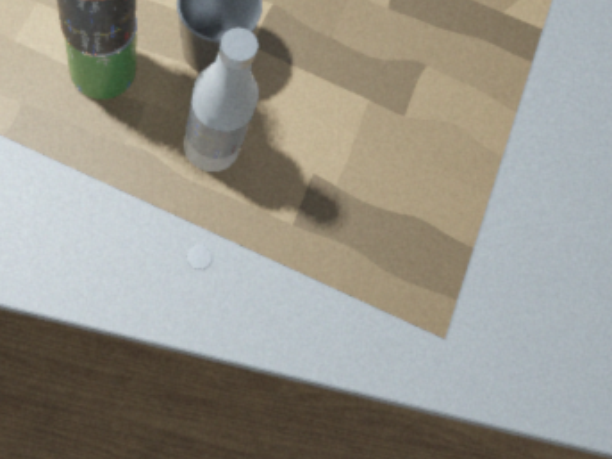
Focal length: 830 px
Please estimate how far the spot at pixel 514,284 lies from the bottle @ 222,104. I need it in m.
0.374
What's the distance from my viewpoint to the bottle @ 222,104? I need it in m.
0.725
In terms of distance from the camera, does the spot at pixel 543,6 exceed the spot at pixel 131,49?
Yes.
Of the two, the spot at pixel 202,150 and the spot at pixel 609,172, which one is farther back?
spot at pixel 609,172
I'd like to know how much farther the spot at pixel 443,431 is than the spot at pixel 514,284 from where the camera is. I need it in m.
0.698
